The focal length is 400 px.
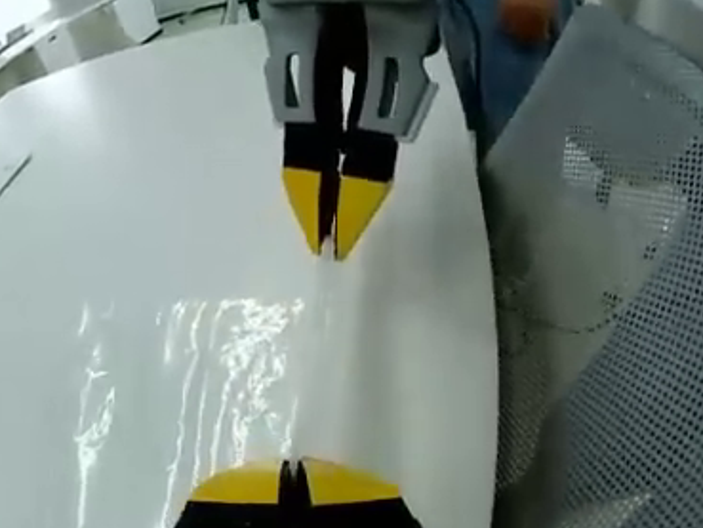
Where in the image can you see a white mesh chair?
[677,366]

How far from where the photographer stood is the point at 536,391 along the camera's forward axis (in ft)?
0.65

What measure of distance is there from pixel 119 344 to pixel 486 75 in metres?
0.68

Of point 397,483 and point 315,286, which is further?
point 315,286

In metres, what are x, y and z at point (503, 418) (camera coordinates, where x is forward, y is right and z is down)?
(0.198, 0.085, 0.082)

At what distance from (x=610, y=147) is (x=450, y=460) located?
185mm

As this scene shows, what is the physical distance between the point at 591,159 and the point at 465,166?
0.450 feet

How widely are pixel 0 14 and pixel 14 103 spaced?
5.08m

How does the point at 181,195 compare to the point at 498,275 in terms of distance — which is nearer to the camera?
the point at 498,275

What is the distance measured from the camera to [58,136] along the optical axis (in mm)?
502

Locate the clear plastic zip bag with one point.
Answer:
(220,366)

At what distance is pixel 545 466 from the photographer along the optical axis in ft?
0.55

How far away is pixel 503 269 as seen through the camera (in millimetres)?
267

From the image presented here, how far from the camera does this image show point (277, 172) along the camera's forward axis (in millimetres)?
345

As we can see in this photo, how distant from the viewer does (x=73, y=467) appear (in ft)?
0.58

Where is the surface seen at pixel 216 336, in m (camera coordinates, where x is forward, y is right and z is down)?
(0.237, -0.083, 0.045)

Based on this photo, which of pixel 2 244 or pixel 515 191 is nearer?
pixel 515 191

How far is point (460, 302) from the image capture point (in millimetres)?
241

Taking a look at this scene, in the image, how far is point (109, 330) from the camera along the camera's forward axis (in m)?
0.24
